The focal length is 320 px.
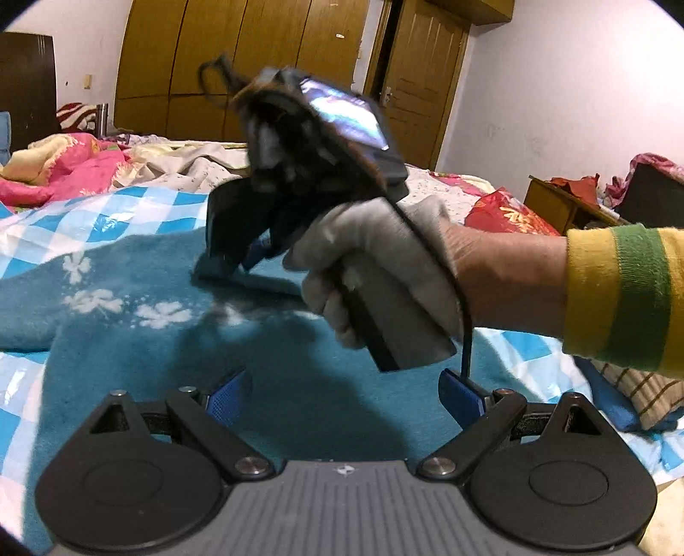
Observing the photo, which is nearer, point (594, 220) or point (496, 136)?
point (594, 220)

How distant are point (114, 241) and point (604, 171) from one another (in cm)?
223.9

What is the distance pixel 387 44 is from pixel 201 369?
297.1cm

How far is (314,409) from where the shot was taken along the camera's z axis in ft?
0.698

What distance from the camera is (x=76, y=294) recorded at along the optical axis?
0.239 meters

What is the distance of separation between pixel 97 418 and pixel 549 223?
1740mm

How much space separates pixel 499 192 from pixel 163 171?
0.852m

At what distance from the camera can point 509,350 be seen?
344mm

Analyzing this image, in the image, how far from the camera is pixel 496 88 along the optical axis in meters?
2.116

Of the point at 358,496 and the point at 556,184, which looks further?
the point at 556,184

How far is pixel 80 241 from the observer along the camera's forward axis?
0.323 metres

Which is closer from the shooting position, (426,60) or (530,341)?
(530,341)

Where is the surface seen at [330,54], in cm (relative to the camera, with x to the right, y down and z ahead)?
(-9.5, -163.4, 169.7)

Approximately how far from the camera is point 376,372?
0.254 meters

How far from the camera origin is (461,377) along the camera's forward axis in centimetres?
12.4

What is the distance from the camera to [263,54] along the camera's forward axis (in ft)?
5.197

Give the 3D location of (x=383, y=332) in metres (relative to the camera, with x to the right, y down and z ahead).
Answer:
(0.019, 0.017, 0.154)

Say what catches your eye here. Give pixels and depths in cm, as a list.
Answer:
- teal sweater (128, 308): 24.3 cm
